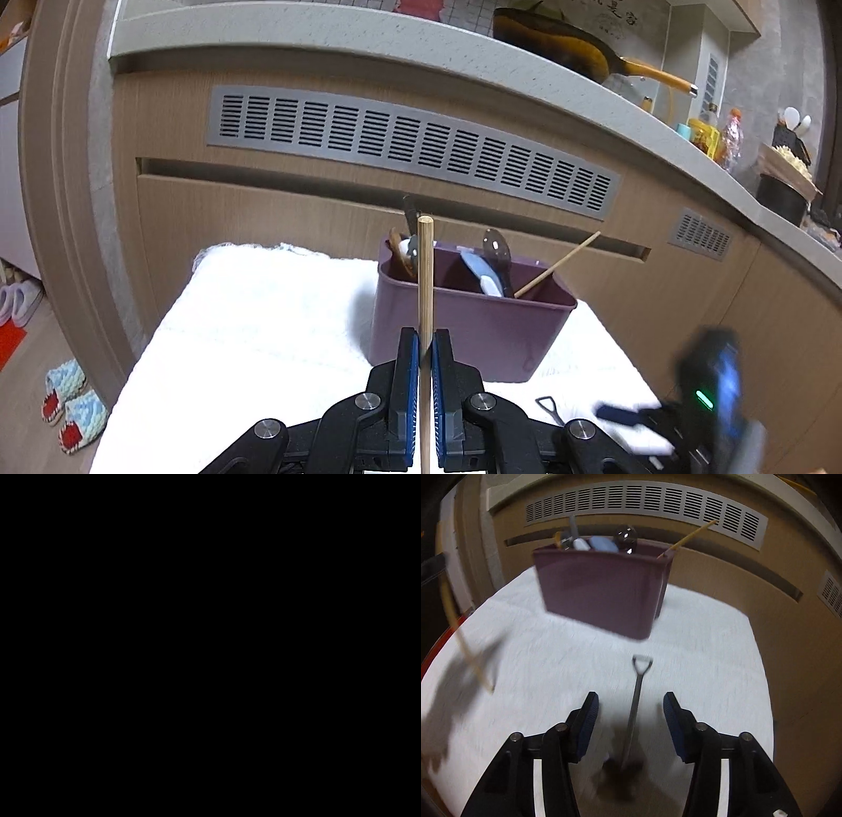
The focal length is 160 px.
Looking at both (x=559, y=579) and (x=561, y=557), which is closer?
(x=561, y=557)

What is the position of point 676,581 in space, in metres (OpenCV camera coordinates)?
(0.098, -0.151, 0.310)

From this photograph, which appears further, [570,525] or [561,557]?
[570,525]

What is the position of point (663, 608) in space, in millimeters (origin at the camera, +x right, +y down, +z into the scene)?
(53, -73, 257)

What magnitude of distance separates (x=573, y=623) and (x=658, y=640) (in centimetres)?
12.1

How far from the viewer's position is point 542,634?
0.20 metres

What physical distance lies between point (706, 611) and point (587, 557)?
222 mm

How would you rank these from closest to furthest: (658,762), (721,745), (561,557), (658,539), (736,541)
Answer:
1. (721,745)
2. (658,762)
3. (561,557)
4. (736,541)
5. (658,539)

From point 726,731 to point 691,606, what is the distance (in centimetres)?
21.5

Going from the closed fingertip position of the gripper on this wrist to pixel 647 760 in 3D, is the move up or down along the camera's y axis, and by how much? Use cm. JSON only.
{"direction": "down", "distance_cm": 5.6}

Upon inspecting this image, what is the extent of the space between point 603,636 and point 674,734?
0.502 ft

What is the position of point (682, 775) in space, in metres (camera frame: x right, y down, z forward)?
(0.045, 0.107, 0.107)

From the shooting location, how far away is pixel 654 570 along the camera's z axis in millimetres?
134

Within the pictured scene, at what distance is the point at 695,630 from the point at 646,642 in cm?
8.2

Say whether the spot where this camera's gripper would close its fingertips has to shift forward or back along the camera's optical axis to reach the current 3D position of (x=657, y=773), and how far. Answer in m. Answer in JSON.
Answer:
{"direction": "back", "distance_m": 0.021}

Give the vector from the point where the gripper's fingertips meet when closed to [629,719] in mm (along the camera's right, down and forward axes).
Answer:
(-2, 25, 12)

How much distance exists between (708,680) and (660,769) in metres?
0.11

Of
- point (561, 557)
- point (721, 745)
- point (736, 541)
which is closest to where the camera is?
point (721, 745)

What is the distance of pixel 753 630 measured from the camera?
308 mm

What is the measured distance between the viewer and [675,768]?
0.365ft

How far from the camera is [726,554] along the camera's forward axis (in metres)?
0.23

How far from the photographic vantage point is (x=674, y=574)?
301mm

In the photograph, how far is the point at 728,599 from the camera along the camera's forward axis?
29.0cm

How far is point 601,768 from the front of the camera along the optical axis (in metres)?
0.11

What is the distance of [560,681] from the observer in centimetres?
16.0

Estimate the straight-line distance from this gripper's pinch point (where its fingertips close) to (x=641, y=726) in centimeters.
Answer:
3.3

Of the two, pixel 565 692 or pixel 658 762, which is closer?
pixel 658 762
